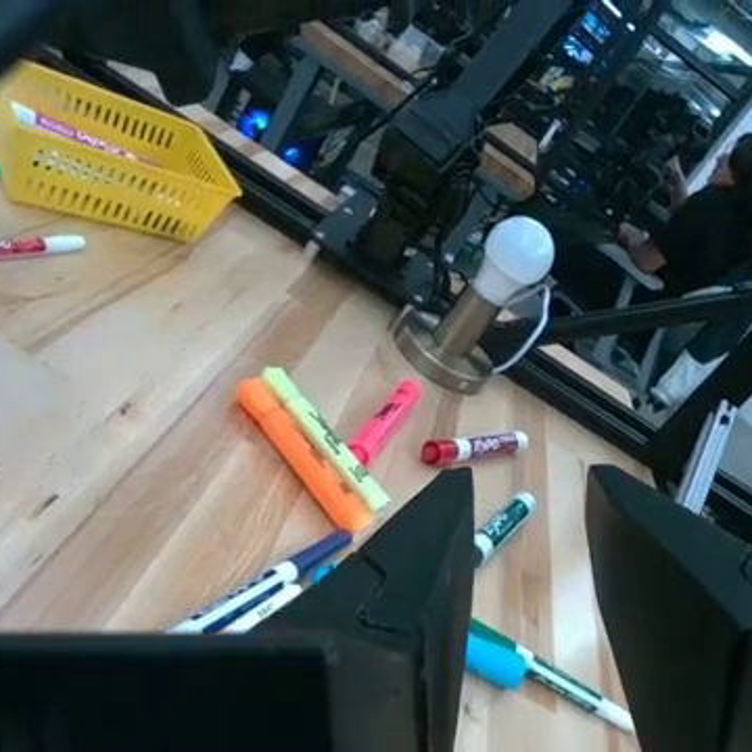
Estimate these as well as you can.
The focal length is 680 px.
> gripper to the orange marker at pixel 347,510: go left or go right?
left
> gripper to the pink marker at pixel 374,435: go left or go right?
left
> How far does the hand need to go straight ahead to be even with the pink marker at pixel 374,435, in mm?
317 millimeters
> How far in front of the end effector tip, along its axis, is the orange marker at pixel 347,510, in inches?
9.1 inches
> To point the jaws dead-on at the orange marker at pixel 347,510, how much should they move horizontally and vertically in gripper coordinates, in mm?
left by 81 millimeters, down by 140 millimeters
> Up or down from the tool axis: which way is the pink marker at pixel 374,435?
down
